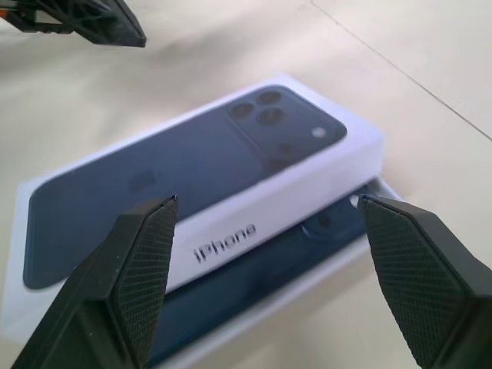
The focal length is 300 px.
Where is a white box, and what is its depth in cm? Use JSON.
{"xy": [267, 200], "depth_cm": 13.1}
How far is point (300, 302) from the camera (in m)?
0.142
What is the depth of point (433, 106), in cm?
21.0
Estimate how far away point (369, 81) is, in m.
0.230
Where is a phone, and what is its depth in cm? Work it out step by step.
Position in the image: (214, 154)
Edges: (26, 245), (311, 104)
Apparent span = √((311 - 26)² + (245 - 104)²) = 318 px
Actual span ≈ 15.8 cm
Depth = focal length · actual span / apparent span = 300 · 15.8 / 318 = 14.9 cm
